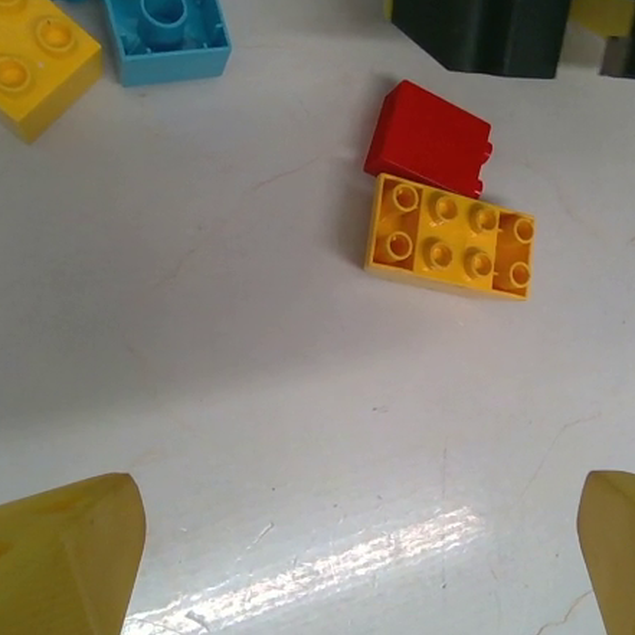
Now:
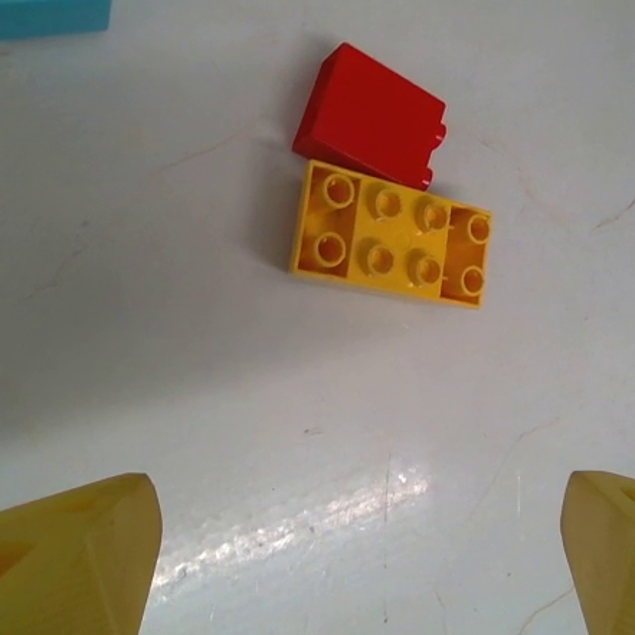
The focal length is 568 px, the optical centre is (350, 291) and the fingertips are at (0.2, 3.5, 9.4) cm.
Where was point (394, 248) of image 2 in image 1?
[453, 245]
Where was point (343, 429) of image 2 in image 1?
[406, 409]
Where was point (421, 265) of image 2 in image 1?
[475, 261]
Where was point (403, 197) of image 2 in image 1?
[459, 204]
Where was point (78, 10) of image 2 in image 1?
[206, 61]
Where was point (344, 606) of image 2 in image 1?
[407, 570]
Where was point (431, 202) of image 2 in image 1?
[482, 207]
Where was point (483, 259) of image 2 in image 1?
[528, 257]
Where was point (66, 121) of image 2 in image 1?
[189, 147]
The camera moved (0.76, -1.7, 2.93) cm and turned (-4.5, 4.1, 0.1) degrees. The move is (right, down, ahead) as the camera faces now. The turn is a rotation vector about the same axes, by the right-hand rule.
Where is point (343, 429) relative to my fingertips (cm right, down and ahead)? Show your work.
Same point in image 1: (406, 409)
Lens distortion: small
Without the rotation = (406, 409) rotated by (4.5, -4.1, -0.1) degrees = (365, 363)
Disparity in y = 363 − 429 = -66 px
Pixels from centre = 363 − 291 = 72 px
Depth = (focal length × move down − pixels from centre × move ahead) ÷ disparity = (568 × (-1.7) − 72 × 2.93) ÷ (-66) = (-965.6 − 210.96) ÷ (-66) = -1176.56 ÷ (-66) = 17.8 cm
Right of the camera = (x − centre x) × depth ÷ focal length = (343 − 350) × 17.8 ÷ 568 = -0.2 cm
Down from the camera = (y − centre y) × depth ÷ focal length = (429 − 291) × 17.8 ÷ 568 = 4.3 cm
Offset = (right, down, depth) − fingertips = (-0.2, 4.3, 17.8) − (0.2, 3.5, 9.4) = (-0.4, 0.8, 8.4) cm
Would closing now pinch that exact spot? no
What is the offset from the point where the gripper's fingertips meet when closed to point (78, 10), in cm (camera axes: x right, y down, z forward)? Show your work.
Same point in image 1: (206, 61)
Lens distortion: small
Without the rotation = (206, 61) rotated by (4.5, -4.1, -0.1) degrees = (155, 2)
Disparity in x = 155 − 78 = 77 px
Pixels from centre = 155 − 350 = -195 px
Depth = (focal length × move right − pixels from centre × move ahead) ÷ disparity = (568 × 0.76 − (-195) × 2.93) ÷ 77 = (431.68 − (-571.35)) ÷ 77 = 1003.03 ÷ 77 = 13.0 cm
Right of the camera = (x − centre x) × depth ÷ focal length = (78 − 350) × 13.0 ÷ 568 = -6.2 cm
Down from the camera = (y − centre y) × depth ÷ focal length = (10 − 291) × 13.0 ÷ 568 = -6.4 cm
Offset = (right, down, depth) − fingertips = (-6.2, -6.4, 13.0) − (0.2, 3.5, 9.4) = (-6.4, -9.9, 3.6) cm
Would closing now pinch that exact spot? no
